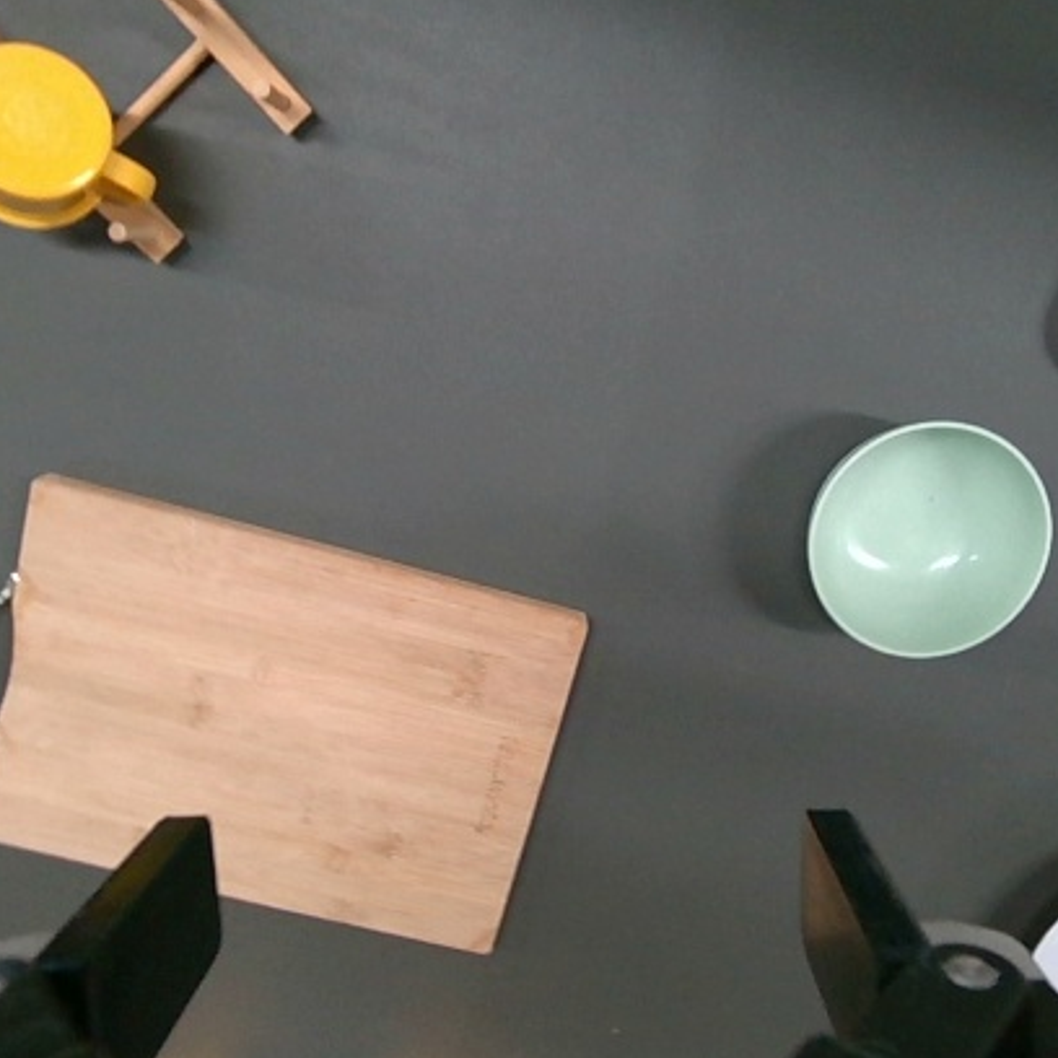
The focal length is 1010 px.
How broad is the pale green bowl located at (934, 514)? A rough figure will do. 13 cm.
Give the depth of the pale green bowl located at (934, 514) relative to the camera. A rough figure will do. 59 cm.
